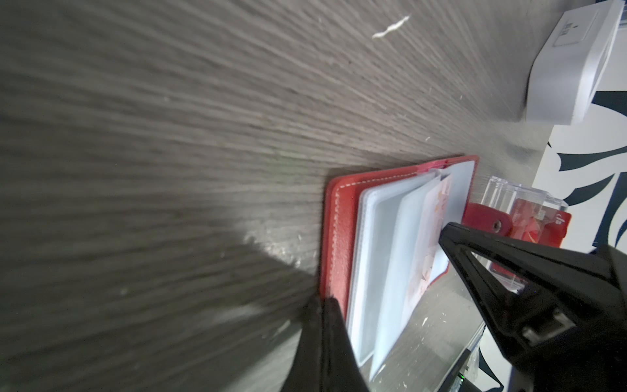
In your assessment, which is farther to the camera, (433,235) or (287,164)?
(433,235)

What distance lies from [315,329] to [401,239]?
0.201 ft

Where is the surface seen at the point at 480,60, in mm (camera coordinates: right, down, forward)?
(103, -77, 137)

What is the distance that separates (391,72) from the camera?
3.34 inches

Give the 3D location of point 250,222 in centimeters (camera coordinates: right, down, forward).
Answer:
(-1.9, 0.8, 6.3)

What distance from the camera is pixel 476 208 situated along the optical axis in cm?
19.3

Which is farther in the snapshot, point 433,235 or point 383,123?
point 433,235

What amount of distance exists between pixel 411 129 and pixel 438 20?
4.5 cm

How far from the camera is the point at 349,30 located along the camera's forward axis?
0.222 feet

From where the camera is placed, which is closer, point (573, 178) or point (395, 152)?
point (395, 152)

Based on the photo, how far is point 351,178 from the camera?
0.270 feet

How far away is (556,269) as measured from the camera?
0.107 m

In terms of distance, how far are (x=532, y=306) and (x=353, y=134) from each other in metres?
0.143

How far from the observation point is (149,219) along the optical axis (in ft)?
0.155

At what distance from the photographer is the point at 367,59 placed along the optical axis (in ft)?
0.248

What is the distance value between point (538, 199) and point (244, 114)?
1.029 feet

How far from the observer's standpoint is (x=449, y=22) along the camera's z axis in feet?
0.338
